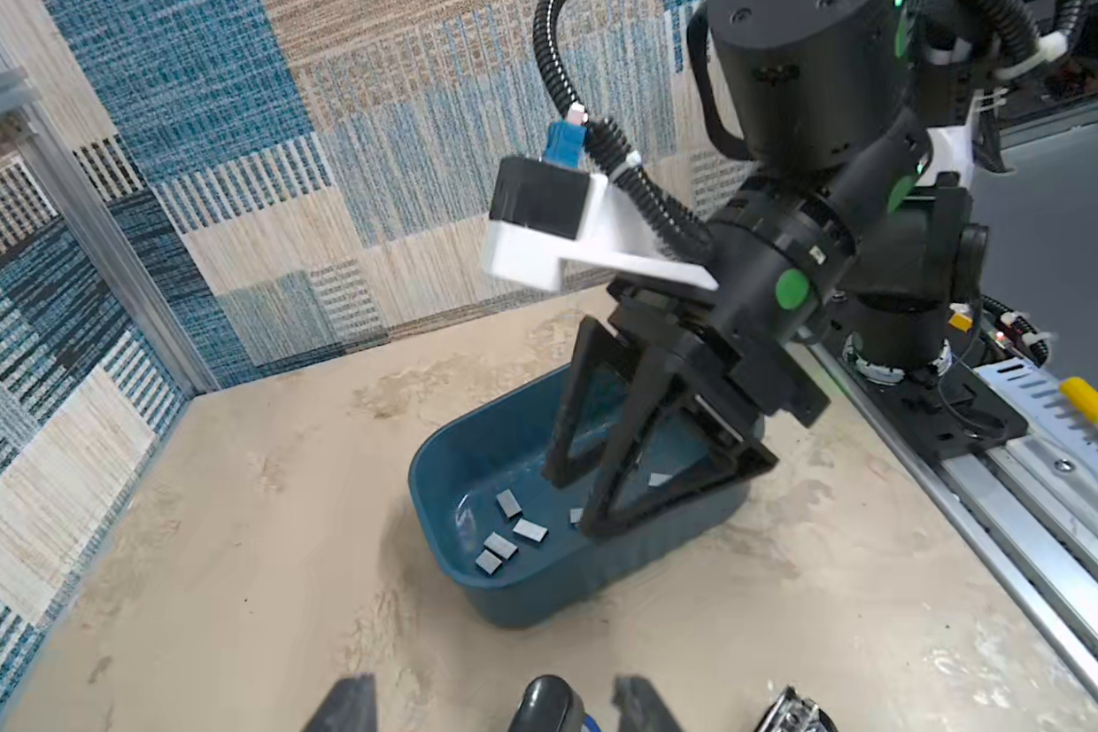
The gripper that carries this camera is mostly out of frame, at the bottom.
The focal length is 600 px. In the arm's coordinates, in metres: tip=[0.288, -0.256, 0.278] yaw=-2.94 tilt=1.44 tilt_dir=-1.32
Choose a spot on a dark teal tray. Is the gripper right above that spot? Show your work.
Dark teal tray: pixel (484, 456)
Where the gripper would land: below the picture
Error right in the picture ≈ -0.080 m
Error up in the picture ≈ 0.330 m
Picture right, in the arm's axes = (cos(yaw), sin(yaw)) = (cos(-2.94), sin(-2.94)) = (-0.980, -0.200)
Picture up, in the arm's axes = (-sin(yaw), cos(yaw)) = (0.200, -0.980)
Move = error right × picture right + error up × picture up = -0.080 × (-0.980, -0.200) + 0.330 × (0.200, -0.980) = (0.144, -0.307) m
Goal = tip + move = (0.288, -0.256) + (0.144, -0.307) = (0.432, -0.563) m
Length of the move = √(0.144² + (-0.307)²) = 0.339 m
Lined up (within 0.02 m)? 0.339 ≥ 0.02, so no
